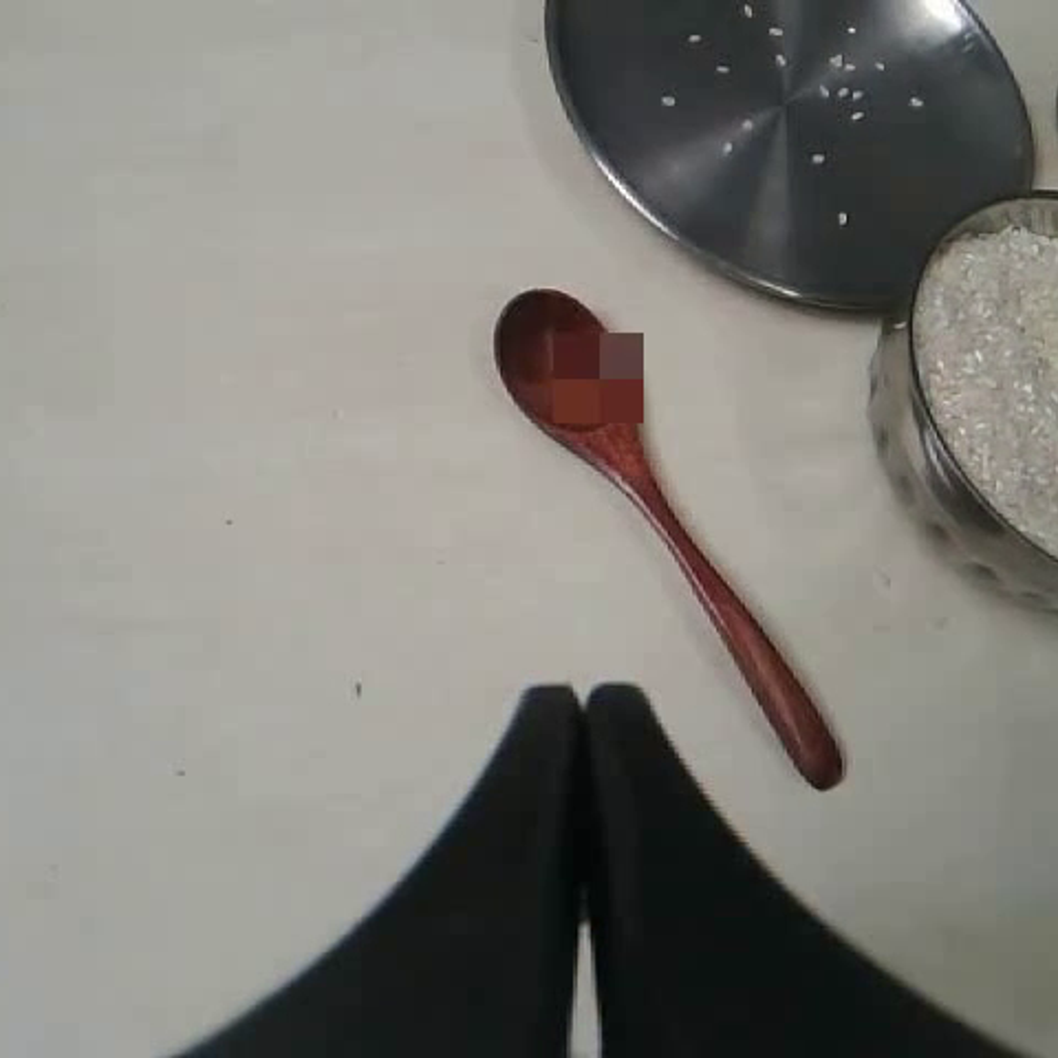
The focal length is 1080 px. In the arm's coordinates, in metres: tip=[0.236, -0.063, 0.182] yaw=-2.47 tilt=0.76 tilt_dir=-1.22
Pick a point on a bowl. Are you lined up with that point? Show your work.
Bowl: pixel (977, 538)
Going straight down, the gripper lands at: (368, 837)
Gap right in the picture ≈ 0.167 m
Gap up in the picture ≈ 0.085 m
Picture right, in the arm's axes = (cos(yaw), sin(yaw)) = (cos(-2.47), sin(-2.47)) = (-0.783, -0.622)
Picture up, in the arm's axes = (-sin(yaw), cos(yaw)) = (0.622, -0.783)
Move = gap right × picture right + gap up × picture up = 0.167 × (-0.783, -0.622) + 0.085 × (0.622, -0.783) = (-0.078, -0.170) m
Target = tip + move = (0.236, -0.063) + (-0.078, -0.170) = (0.158, -0.233) m
Distance to move = √((-0.078)² + (-0.170)²) = 0.187 m
Lined up (within 0.02 m)? 0.187 ≥ 0.02, so no
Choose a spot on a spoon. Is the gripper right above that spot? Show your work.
Spoon: pixel (541, 320)
Going straight down, the gripper lands at: (368, 837)
Gap right in the picture ≈ 0.045 m
Gap up in the picture ≈ 0.161 m
Picture right, in the arm's axes = (cos(yaw), sin(yaw)) = (cos(-2.47), sin(-2.47)) = (-0.783, -0.622)
Picture up, in the arm's axes = (-sin(yaw), cos(yaw)) = (0.622, -0.783)
Move = gap right × picture right + gap up × picture up = 0.045 × (-0.783, -0.622) + 0.161 × (0.622, -0.783) = (0.065, -0.154) m
Target = tip + move = (0.236, -0.063) + (0.065, -0.154) = (0.301, -0.217) m
Distance to move = √(0.065² + (-0.154)²) = 0.167 m
Lined up (within 0.02 m)? 0.167 ≥ 0.02, so no
